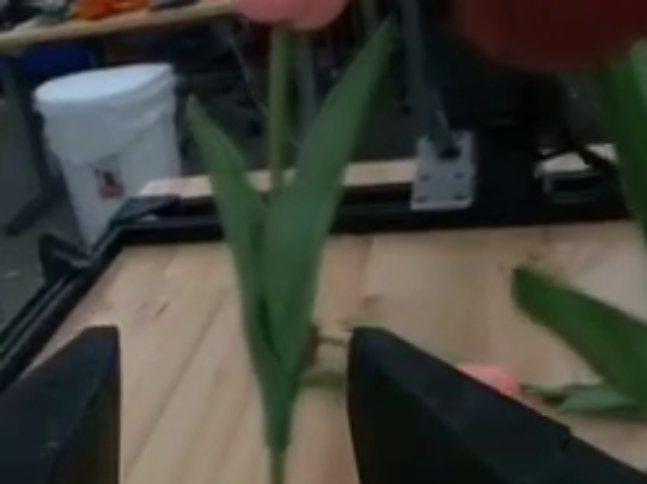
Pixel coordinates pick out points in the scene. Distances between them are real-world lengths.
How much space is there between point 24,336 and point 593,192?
484 mm

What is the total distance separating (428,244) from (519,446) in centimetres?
67.6

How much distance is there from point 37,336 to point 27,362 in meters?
0.027

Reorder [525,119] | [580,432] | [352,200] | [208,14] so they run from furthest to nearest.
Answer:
[208,14] → [352,200] → [525,119] → [580,432]

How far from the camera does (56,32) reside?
109.42 inches

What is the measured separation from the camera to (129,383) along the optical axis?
0.599m

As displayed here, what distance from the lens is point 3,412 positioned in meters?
0.075

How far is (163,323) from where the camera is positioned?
67.5 centimetres

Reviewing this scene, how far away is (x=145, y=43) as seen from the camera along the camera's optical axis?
2.914 meters

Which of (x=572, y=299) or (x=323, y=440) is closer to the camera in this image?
(x=572, y=299)

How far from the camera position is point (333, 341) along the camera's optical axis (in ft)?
2.045

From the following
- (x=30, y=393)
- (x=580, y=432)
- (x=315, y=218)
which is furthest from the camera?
(x=580, y=432)

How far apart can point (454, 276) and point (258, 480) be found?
266 mm

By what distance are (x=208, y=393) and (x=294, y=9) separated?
0.397 metres

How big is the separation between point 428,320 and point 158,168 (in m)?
2.151

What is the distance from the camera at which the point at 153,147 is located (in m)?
2.633

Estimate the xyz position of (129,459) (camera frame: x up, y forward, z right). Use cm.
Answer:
(-13.6, 52.0, -12.2)

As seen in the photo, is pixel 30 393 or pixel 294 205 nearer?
pixel 30 393

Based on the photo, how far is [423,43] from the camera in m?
2.752

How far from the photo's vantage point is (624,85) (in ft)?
0.551

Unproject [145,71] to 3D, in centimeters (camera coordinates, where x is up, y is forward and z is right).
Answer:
(54.3, 263.8, -56.9)

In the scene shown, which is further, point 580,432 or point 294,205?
point 580,432

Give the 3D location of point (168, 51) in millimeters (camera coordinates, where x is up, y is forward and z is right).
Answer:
(683, 2969, -554)
